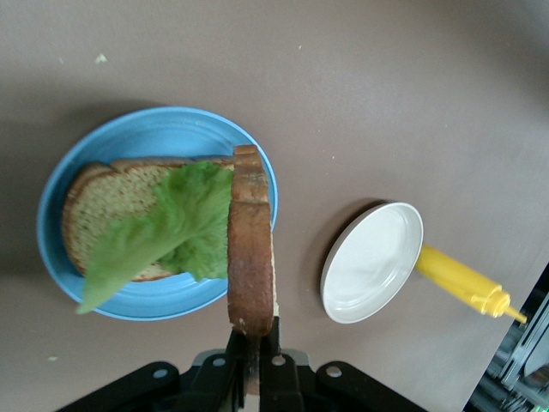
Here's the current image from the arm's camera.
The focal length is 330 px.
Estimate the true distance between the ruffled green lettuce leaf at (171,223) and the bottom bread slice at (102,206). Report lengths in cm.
5.4 cm
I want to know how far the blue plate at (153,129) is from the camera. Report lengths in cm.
26.1 cm
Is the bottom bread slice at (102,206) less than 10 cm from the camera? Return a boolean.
false
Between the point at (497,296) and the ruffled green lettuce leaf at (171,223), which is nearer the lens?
the ruffled green lettuce leaf at (171,223)
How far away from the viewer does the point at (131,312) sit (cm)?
30.3 cm
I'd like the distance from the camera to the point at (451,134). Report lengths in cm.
50.4 cm
